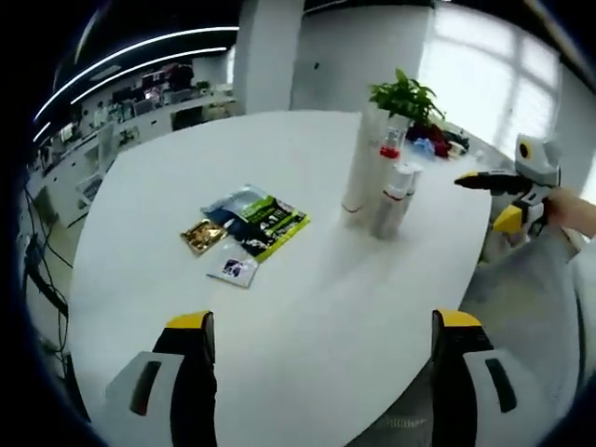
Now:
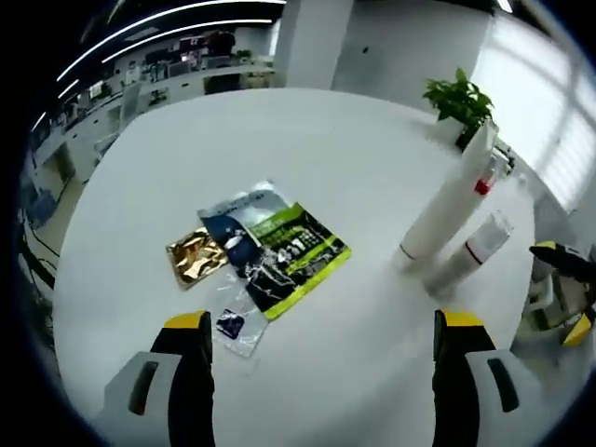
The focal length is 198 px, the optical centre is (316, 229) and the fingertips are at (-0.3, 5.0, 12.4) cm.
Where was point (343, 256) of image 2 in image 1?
[305, 221]
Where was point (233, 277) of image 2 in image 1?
[232, 242]
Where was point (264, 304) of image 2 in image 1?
[255, 253]
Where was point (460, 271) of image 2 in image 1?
[387, 211]
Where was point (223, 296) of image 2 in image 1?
[227, 253]
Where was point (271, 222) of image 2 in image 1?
[253, 208]
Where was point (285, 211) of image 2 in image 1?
[261, 201]
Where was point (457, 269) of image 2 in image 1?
[386, 211]
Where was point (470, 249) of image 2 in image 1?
[387, 192]
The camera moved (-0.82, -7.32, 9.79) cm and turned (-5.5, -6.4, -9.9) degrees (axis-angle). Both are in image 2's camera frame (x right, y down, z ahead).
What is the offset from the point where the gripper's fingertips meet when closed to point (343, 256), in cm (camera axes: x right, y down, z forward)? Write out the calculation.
Same point in image 1: (305, 221)
Lens distortion: small
With the camera's turn undone = (305, 221) rotated by (5.5, 6.4, 9.9) degrees = (330, 202)
Shift in y = 202 - 256 = -54 px
Pixels from centre = 202 - 229 = -27 px
Depth = (focal length * move down - pixels from centre * move ahead) / shift = (198 * (-7.32) - (-27) * 9.79) / (-54) = (-1449.36 - (-264.33)) / (-54) = -1185.03 / (-54) = 21.9 cm
Right of the camera = (x - centre x) * depth / focal length = (343 - 316) * 21.9 / 198 = 3.0 cm
Down from the camera = (y - centre y) * depth / focal length = (256 - 229) * 21.9 / 198 = 3.0 cm
Offset = (right, down, depth) - fingertips = (3.0, 3.0, 21.9) - (-0.3, 5.0, 12.4) = (3.3, -2.0, 9.5) cm
If I closed now, would that point be between the fingertips? no
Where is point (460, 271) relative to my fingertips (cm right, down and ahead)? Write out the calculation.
Same point in image 1: (387, 211)
Lens distortion: too large to triangulate
Estimated depth: about 15.5 cm
Right of the camera: about 14.3 cm
Down from the camera: about 4.2 cm
Offset = (right, down, depth) - fingertips = (14.3, 4.2, 15.5) - (-0.3, 5.0, 12.4) = (14.6, -0.8, 3.1) cm
If I closed now, would that point be between the fingertips? no
